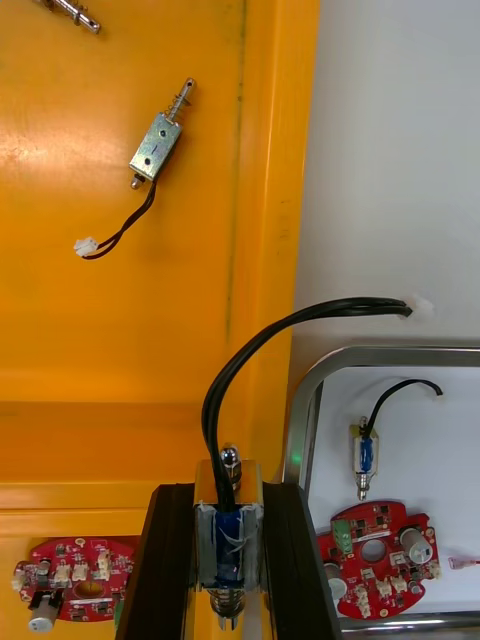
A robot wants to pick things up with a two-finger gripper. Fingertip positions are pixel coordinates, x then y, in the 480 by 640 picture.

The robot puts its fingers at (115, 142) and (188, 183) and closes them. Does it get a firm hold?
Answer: Yes

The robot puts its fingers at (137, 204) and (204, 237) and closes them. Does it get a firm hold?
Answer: No

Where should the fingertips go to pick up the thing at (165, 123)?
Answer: [[118, 145], [186, 179]]

